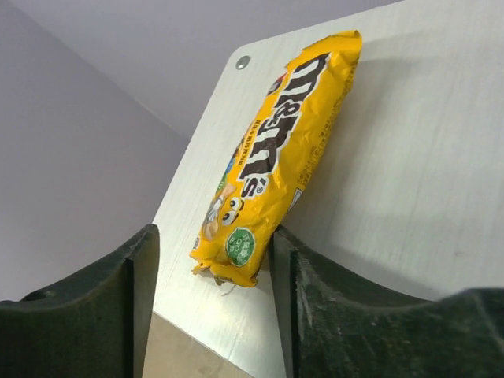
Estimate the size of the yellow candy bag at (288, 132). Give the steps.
True size ≈ 12.7 cm
Edge pixels: (215, 276), (339, 33)
Apparent size = √((339 − 215)² + (276 − 33)²) = 273 px
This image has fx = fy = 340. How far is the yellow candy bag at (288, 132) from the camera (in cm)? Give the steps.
Distance from the camera = focal length × true size ÷ apparent size = 340 × 12.7 ÷ 273 = 15.8 cm
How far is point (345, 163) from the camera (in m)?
0.152
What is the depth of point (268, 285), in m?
0.151
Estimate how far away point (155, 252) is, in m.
0.138
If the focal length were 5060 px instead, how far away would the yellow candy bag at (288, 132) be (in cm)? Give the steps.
Distance from the camera = focal length × true size ÷ apparent size = 5060 × 12.7 ÷ 273 = 235.4 cm
